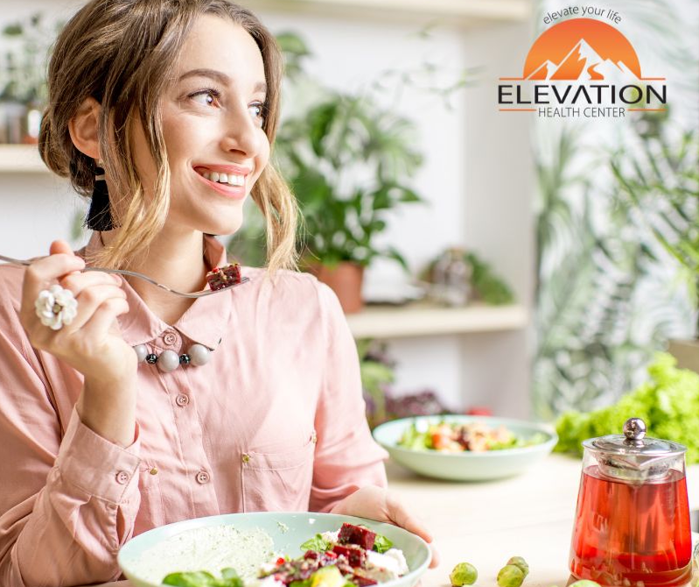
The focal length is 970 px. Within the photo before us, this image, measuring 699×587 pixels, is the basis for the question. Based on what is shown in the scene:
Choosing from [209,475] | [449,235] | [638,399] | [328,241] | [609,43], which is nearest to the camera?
[209,475]

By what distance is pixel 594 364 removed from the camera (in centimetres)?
349

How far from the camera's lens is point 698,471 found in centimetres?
179

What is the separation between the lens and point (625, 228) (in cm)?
343

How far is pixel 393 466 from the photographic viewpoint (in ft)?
6.22

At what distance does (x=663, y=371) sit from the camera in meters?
1.90

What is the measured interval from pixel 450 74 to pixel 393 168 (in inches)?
22.6

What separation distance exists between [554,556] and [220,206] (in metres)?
0.63

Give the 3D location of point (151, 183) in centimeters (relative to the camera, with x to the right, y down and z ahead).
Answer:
(-27, -15, 133)

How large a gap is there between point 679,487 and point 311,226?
7.58ft

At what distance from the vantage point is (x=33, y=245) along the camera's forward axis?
332cm

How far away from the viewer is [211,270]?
148cm

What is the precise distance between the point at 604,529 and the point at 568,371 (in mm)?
2515

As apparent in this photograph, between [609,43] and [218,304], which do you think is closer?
[218,304]

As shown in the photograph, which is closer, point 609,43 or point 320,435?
point 320,435

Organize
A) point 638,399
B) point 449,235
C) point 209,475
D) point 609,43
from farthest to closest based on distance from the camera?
1. point 449,235
2. point 609,43
3. point 638,399
4. point 209,475

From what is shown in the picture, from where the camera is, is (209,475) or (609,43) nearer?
(209,475)

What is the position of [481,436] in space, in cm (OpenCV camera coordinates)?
(24, 26, 179)

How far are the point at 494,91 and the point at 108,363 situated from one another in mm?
2927

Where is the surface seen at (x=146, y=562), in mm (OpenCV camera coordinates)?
(-217, 287, 1049)

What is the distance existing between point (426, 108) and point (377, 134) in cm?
47

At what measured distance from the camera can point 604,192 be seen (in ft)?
11.3

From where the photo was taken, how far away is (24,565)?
115cm
